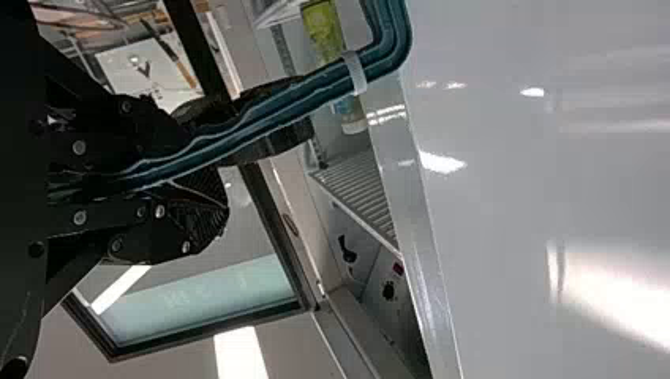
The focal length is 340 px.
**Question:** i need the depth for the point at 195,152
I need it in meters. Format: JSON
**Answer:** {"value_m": 0.132}

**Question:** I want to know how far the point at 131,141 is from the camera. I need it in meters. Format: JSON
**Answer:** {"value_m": 0.123}

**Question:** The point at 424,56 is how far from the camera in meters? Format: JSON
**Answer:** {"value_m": 0.192}

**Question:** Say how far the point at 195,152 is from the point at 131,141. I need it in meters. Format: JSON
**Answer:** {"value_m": 0.022}

